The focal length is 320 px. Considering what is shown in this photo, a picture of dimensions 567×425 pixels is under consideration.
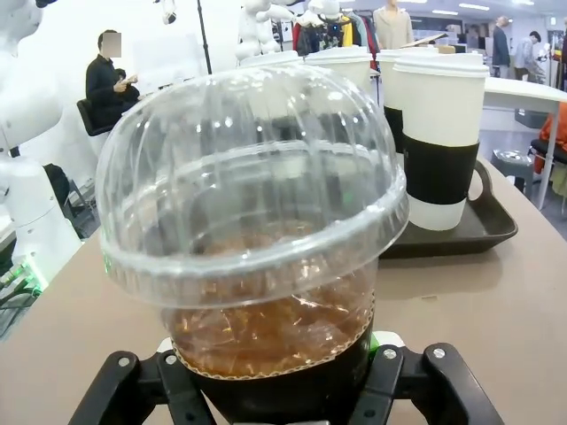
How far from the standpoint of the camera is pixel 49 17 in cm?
186.7

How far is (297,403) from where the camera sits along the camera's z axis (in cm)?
8.3

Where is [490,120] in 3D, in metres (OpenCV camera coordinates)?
(2.915, -1.412, 3.736)

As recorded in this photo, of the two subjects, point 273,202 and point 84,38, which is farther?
point 84,38

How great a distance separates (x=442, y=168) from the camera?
0.260 metres

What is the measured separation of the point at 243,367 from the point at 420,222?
27.5 centimetres

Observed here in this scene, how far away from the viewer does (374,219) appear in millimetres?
76

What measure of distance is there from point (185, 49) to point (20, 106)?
190.4cm

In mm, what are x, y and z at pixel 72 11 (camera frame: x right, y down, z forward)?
(-1986, -1954, 2053)

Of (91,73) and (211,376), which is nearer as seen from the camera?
(211,376)

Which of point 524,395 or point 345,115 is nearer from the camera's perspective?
point 345,115

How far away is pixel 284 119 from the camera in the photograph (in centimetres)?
7.6

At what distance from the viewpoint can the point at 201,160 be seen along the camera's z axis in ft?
0.246

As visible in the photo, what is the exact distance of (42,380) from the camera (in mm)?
190

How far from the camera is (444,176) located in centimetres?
26.3

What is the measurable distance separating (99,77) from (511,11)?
646.8cm

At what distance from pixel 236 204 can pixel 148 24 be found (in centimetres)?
265.0

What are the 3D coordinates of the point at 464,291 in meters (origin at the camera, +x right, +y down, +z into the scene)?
(0.149, 0.059, 0.232)

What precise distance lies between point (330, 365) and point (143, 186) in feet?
0.224

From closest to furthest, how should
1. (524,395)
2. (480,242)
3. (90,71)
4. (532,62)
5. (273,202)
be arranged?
(273,202), (524,395), (480,242), (90,71), (532,62)

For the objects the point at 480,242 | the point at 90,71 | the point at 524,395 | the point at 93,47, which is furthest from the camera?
the point at 93,47

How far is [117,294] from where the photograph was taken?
11.20 inches
